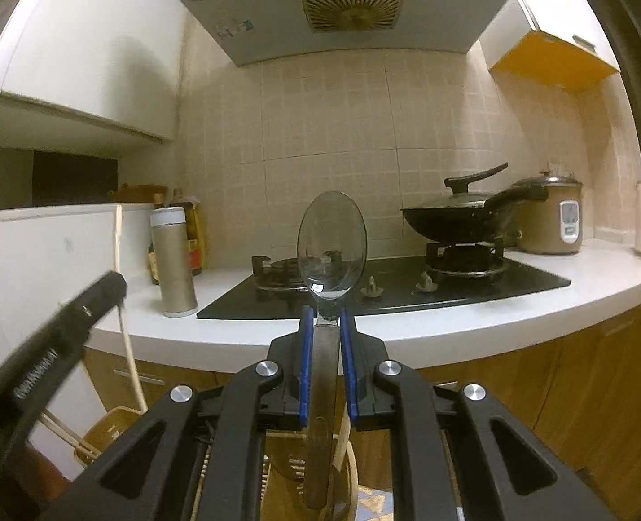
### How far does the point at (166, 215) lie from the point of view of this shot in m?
0.439 m

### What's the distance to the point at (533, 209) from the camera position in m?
0.644 m

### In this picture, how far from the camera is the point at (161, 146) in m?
0.885 m

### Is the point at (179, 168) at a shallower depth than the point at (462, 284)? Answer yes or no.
no

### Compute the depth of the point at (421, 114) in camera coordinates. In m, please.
0.806 m

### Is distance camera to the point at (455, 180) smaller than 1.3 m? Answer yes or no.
yes

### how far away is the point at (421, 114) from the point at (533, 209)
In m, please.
0.489 m

